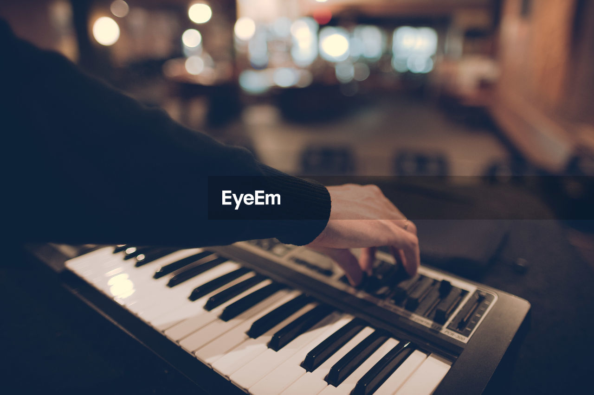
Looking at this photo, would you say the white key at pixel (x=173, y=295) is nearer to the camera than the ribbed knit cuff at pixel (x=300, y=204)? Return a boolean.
false

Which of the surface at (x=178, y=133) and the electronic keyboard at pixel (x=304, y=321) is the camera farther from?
the electronic keyboard at pixel (x=304, y=321)

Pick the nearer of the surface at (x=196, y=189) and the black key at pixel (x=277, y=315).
the surface at (x=196, y=189)

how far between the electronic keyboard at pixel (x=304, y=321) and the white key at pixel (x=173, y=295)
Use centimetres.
14 cm

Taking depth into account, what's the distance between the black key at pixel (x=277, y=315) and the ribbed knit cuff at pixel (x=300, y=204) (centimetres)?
12 cm

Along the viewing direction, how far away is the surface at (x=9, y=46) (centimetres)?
39 cm

